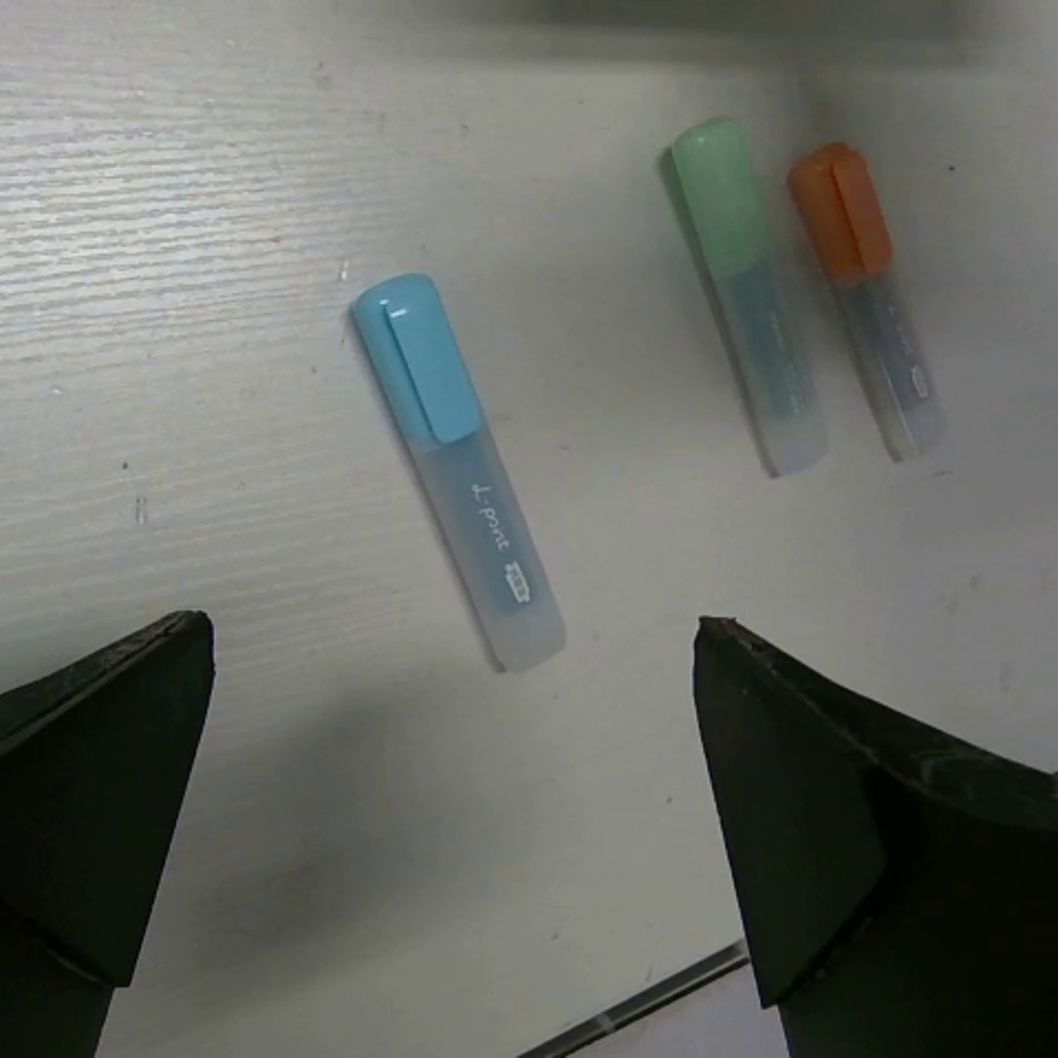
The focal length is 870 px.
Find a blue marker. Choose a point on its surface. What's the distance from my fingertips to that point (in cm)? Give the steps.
Where the fingertips would meet: at (448, 635), depth: about 14.9 cm
Blue marker: at (400, 318), depth: about 22.5 cm
Ahead = object depth - fingertip depth = 22.5 - 14.9 = 7.6 cm
Right of the fingertips: about -1.5 cm
Down from the fingertips: about -7.4 cm
Straight-line distance = sqrt(ahead^2 + right^2 + down^2) = sqrt(7.6^2 + (-1.5)^2 + (-7.4)^2) = 10.7 cm
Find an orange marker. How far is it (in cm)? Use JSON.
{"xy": [832, 186], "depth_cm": 28.8}
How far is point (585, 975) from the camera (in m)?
0.294
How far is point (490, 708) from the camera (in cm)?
26.7
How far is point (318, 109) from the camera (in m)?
0.226
